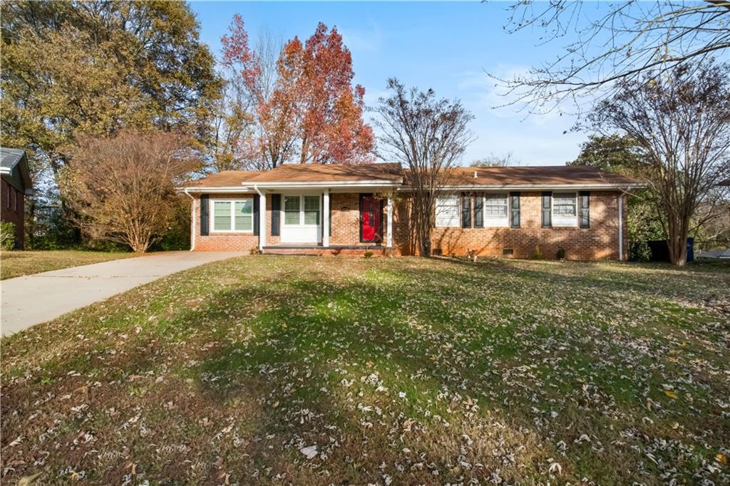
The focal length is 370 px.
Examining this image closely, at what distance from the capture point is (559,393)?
319 centimetres

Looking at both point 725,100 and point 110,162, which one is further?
point 110,162

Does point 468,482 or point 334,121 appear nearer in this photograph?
point 468,482

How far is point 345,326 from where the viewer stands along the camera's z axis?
4.61 metres

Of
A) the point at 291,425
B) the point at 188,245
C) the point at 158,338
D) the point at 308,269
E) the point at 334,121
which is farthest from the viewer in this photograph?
the point at 334,121

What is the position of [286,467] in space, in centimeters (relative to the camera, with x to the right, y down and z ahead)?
(-49, 139, 231)

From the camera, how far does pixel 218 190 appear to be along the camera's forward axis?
1508 centimetres

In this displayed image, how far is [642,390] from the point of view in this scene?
10.7 feet

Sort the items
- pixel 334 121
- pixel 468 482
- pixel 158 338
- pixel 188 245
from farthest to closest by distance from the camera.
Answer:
pixel 334 121
pixel 188 245
pixel 158 338
pixel 468 482

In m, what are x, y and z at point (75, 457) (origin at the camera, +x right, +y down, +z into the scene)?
(-1.87, 1.38, 2.42)

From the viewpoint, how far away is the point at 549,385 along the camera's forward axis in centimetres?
333

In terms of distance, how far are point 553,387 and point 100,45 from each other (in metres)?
27.0

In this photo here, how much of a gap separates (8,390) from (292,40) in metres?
25.3

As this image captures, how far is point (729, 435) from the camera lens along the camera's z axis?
104 inches

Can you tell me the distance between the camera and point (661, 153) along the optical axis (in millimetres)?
12016

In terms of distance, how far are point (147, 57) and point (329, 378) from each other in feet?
85.8

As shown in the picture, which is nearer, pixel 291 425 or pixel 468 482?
pixel 468 482

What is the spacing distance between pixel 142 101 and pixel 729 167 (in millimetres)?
26053

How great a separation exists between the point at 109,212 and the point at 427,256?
11411 mm

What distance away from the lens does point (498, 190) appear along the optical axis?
47.1 ft

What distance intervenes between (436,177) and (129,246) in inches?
489

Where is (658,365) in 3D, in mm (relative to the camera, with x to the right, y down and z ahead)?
(2938, 1231, 3742)

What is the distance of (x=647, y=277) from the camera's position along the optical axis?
29.9ft
